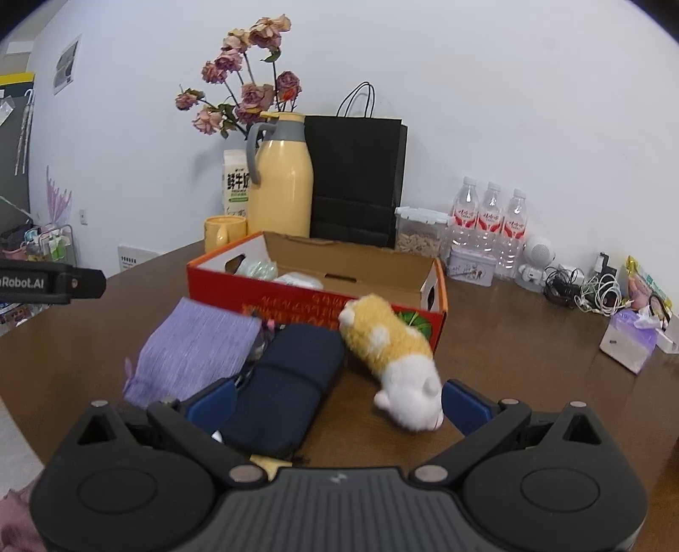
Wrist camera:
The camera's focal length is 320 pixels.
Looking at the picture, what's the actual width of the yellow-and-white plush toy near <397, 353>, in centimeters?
Roughly 6.0 centimeters
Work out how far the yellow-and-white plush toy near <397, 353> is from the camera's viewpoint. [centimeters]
Roughly 27.5 centimeters
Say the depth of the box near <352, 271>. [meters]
Roughly 0.565 meters
